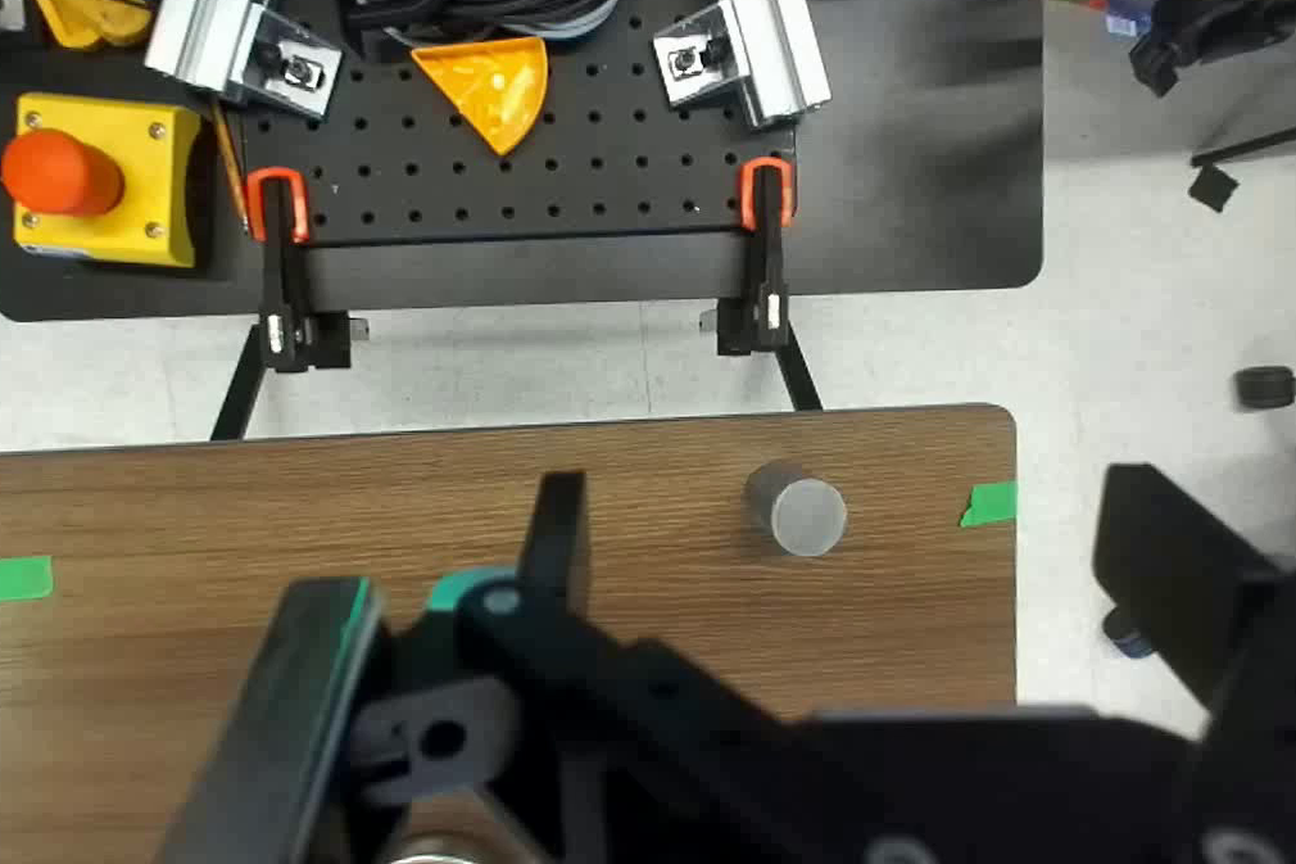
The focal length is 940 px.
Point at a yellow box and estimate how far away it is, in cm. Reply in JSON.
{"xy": [149, 181], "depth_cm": 46.2}
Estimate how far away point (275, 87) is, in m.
0.499
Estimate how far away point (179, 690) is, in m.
0.547
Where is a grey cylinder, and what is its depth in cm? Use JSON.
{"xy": [801, 511], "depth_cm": 51.7}
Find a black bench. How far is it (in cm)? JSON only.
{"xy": [923, 198], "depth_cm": 56.6}
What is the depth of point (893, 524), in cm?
58.6
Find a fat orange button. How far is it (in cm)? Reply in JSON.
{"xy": [60, 173], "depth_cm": 41.5}
